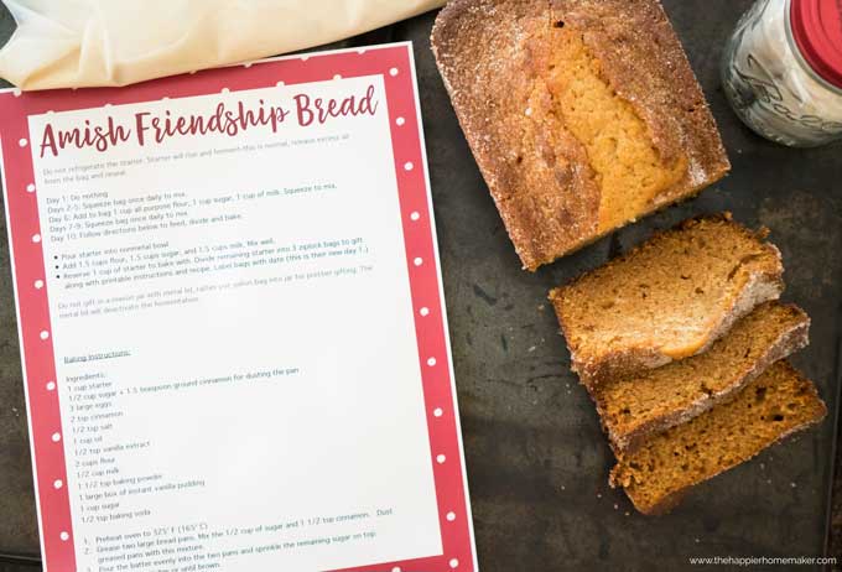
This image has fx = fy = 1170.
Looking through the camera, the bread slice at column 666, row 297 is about 566 mm away.
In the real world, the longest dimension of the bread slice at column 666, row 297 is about 110 mm.
